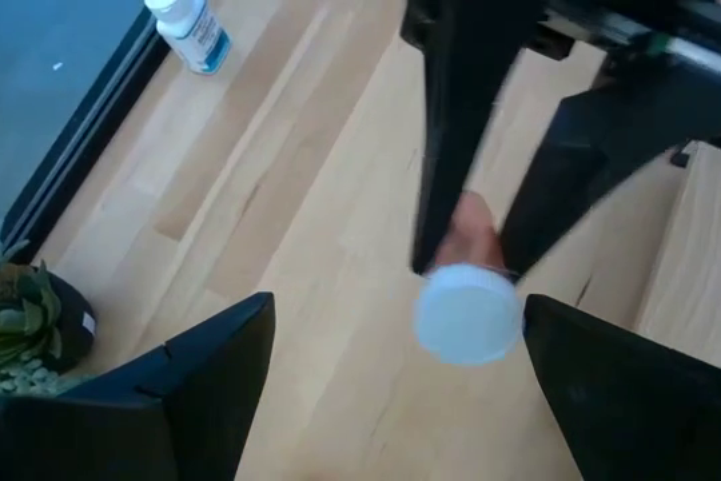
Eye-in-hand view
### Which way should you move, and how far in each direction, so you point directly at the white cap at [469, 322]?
right 1.8 centimeters, down 0.0 centimeters

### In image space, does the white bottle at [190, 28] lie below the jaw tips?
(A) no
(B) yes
(A) no

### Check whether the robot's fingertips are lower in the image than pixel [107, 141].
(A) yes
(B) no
(A) yes

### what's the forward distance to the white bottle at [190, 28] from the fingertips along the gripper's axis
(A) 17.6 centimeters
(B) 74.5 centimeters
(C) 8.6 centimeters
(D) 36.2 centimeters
(D) 36.2 centimeters

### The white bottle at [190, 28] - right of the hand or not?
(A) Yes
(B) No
(B) No

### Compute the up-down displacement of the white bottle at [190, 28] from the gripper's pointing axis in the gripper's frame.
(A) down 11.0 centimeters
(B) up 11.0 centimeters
(B) up 11.0 centimeters

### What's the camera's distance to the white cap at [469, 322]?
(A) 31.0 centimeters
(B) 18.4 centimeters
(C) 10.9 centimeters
(C) 10.9 centimeters

